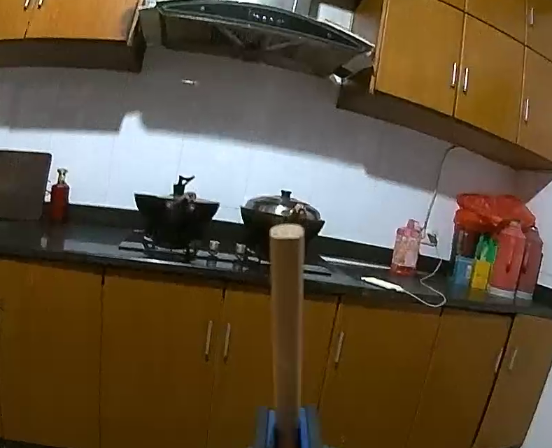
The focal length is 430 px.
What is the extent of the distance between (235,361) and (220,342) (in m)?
0.084

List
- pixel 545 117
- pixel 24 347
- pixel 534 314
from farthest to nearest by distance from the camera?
pixel 545 117, pixel 534 314, pixel 24 347

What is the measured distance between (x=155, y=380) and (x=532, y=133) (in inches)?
75.47

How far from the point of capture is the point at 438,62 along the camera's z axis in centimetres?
162.7

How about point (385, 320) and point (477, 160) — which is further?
point (477, 160)

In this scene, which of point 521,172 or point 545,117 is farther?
point 521,172

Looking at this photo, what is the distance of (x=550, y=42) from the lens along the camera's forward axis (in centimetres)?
175.2

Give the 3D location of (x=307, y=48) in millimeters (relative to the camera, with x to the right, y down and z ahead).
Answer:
(116, -693, 1582)

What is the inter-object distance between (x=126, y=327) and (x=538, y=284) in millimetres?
1894

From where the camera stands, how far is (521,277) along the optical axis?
1804 mm

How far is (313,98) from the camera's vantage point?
6.293 feet

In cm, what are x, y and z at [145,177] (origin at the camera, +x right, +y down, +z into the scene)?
(-55.1, -21.5, 178.2)

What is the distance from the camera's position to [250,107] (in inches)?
73.26

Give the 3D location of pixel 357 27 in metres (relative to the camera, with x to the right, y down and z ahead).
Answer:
(0.358, -0.924, 1.821)

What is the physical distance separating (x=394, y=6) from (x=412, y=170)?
81.6 cm

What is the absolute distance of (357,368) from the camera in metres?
1.423

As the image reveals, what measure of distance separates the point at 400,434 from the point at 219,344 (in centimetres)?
82.7

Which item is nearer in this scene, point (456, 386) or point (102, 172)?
point (456, 386)

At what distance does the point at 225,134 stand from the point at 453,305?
1.165 m

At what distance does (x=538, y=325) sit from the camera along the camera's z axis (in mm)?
1590

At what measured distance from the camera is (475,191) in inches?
83.54

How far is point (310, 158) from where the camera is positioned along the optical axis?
1927 millimetres

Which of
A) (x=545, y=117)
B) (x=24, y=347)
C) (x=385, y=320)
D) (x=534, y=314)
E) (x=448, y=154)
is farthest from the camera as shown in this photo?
(x=448, y=154)
